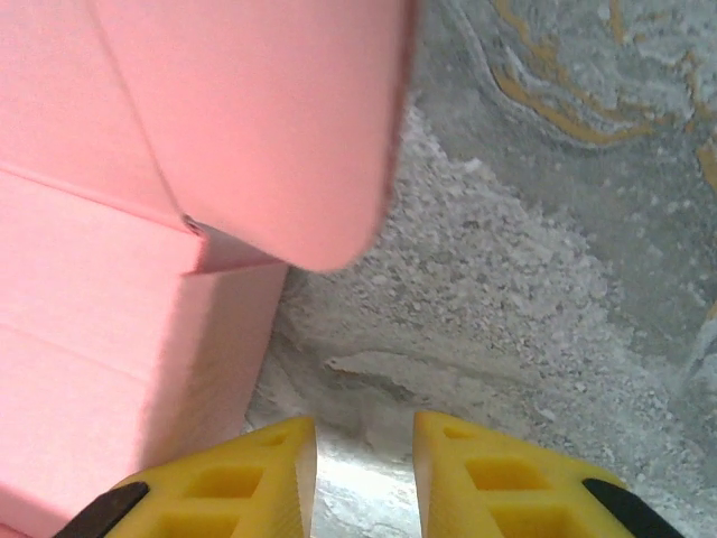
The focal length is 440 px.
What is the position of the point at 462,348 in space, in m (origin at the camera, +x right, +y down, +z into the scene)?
(0.023, 0.018, 0.101)

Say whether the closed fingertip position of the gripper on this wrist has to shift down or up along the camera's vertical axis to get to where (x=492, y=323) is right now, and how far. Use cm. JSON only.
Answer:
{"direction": "up", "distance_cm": 2.3}

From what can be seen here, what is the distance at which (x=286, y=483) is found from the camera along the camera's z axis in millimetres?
65

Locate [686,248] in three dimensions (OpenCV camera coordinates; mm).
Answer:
(68, -4, 90)

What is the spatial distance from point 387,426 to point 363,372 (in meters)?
0.01

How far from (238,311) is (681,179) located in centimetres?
9.5

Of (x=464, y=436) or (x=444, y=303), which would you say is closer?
(x=464, y=436)

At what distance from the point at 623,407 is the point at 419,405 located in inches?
1.75

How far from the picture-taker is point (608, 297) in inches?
3.69

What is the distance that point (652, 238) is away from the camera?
0.09 meters

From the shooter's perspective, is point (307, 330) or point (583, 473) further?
point (307, 330)

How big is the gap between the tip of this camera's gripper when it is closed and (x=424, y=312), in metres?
0.03

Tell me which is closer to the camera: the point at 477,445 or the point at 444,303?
the point at 477,445

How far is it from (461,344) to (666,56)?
7.3 centimetres

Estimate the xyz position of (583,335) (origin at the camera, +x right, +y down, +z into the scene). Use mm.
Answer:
(49, 15, 95)

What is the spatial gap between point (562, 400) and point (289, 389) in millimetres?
64

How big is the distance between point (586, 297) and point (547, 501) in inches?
1.97

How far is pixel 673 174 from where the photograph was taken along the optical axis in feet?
0.29

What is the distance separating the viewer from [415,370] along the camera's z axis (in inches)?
4.06

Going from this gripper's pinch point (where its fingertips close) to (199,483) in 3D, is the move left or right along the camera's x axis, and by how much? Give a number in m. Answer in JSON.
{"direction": "left", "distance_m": 0.026}

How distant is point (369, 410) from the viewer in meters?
0.11

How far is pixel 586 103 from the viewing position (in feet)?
0.30

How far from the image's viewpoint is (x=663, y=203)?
90 mm

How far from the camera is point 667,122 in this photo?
89 millimetres

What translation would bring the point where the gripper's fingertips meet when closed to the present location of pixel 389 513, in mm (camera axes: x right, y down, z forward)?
(6, 25, 14)
